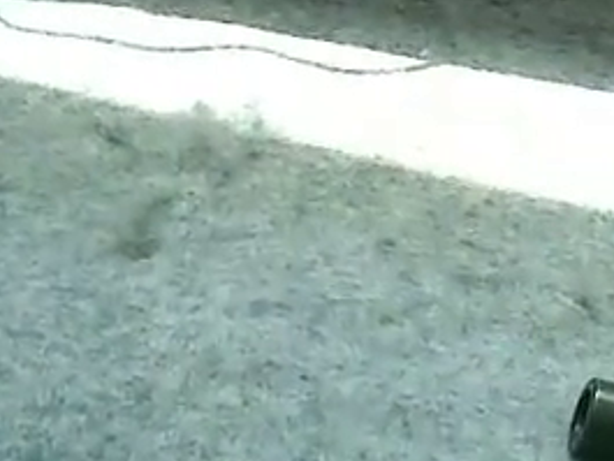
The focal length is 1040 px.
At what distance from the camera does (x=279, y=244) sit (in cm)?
28.7

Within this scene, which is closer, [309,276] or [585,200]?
[309,276]

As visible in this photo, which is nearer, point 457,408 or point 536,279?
point 457,408

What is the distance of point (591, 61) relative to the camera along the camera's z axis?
37.0 cm

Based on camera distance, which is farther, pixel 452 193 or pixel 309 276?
pixel 452 193

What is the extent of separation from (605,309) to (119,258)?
13.0 cm

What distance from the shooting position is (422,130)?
332 mm

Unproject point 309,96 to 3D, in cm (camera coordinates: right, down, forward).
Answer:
(0.1, -4.2, 33.8)

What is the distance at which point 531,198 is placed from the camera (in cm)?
31.3

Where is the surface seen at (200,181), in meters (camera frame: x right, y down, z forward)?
(-0.031, -0.014, 0.302)

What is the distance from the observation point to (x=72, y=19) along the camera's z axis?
1.161 feet

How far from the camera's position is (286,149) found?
0.317 metres

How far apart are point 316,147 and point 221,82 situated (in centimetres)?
4.1

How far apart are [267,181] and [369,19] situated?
96 mm

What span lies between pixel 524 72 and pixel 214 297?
15.0 centimetres

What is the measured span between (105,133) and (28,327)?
79mm

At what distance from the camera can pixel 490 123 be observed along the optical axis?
33.7 centimetres

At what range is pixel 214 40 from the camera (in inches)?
13.94

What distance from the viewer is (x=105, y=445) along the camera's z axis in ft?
0.761

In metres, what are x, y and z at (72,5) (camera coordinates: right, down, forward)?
(-0.079, -0.076, 0.360)

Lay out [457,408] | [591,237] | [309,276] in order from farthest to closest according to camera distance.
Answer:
[591,237] → [309,276] → [457,408]

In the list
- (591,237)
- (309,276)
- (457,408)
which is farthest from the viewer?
(591,237)

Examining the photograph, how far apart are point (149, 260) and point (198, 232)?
0.017 m
